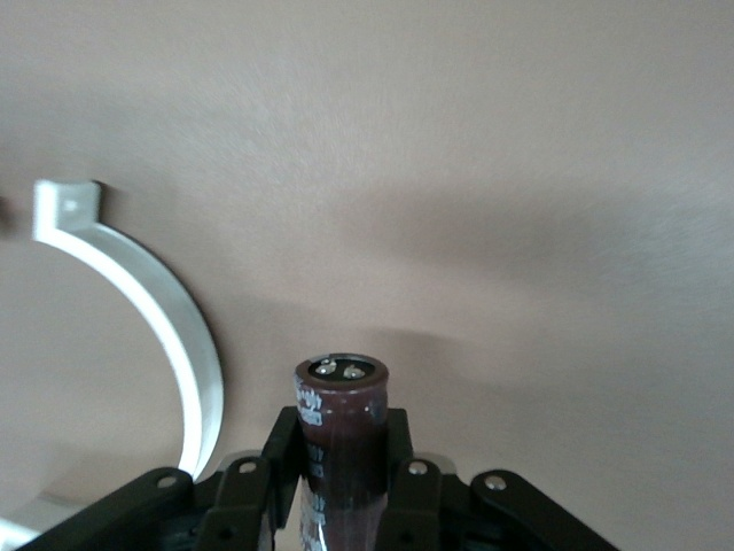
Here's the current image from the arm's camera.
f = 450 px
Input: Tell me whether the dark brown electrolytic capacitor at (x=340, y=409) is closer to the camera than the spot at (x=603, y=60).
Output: Yes
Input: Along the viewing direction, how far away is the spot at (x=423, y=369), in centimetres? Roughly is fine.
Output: Roughly 20 cm from the viewpoint.
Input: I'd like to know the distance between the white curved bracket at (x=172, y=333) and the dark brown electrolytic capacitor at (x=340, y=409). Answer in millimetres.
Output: It's about 93 mm.
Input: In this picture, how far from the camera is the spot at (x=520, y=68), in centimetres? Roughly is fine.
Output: Depth: 17 cm.
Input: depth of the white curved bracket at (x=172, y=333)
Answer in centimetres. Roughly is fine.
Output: Depth: 18 cm.
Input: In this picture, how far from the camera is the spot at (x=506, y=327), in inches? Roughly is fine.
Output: Around 8 in.
